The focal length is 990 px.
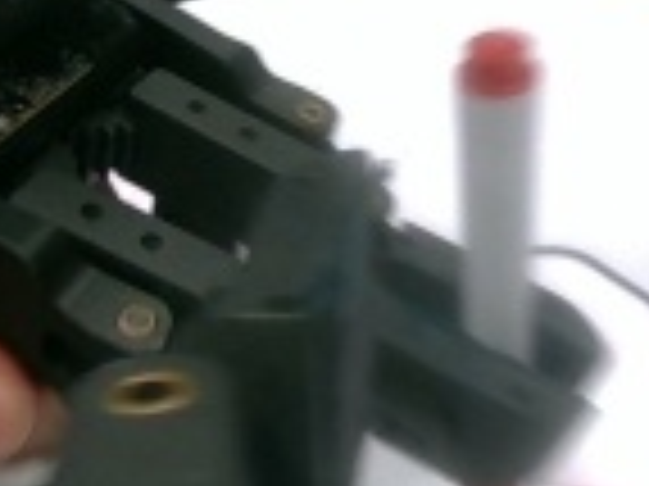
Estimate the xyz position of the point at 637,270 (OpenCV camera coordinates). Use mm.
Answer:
(105, 9, 321)

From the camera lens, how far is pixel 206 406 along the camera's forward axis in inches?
2.76

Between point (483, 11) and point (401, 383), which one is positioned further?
point (483, 11)

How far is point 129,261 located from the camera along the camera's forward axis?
15.1 centimetres

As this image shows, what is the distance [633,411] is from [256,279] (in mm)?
215

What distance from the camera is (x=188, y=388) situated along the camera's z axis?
7.2 cm

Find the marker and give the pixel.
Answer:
(492, 193)

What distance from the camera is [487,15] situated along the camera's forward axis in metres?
0.486

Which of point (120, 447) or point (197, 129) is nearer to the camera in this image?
point (120, 447)

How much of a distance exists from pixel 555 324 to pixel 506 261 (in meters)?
0.026

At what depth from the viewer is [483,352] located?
0.497ft

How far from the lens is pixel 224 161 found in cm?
17.6

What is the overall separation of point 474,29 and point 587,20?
2.24 inches

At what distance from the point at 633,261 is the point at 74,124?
215 mm

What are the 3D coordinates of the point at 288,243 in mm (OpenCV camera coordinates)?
(-3, 0, 85)

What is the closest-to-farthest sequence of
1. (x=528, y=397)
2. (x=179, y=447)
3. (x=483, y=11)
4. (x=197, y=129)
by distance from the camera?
(x=179, y=447)
(x=528, y=397)
(x=197, y=129)
(x=483, y=11)

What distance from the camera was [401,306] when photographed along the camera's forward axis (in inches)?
6.07

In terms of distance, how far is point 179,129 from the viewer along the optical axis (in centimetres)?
17.5
